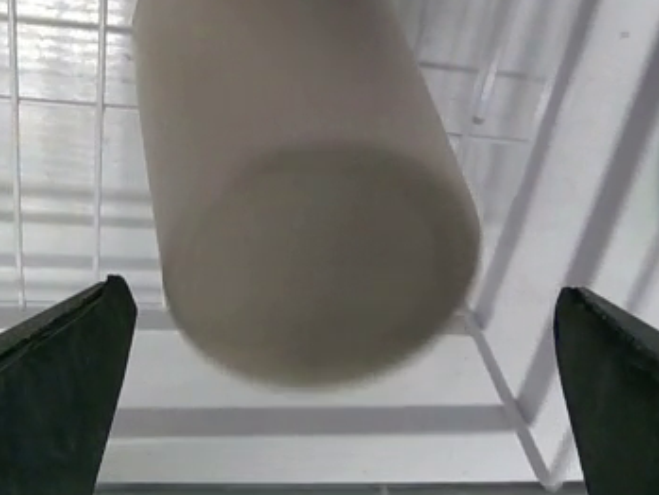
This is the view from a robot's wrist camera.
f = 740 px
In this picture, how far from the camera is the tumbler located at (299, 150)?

0.125 m

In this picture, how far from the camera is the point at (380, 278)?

0.140 m

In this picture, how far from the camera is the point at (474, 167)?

0.335 m

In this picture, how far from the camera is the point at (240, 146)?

0.129 m

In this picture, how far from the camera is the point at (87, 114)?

0.296 m

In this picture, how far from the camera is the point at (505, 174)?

0.339 m

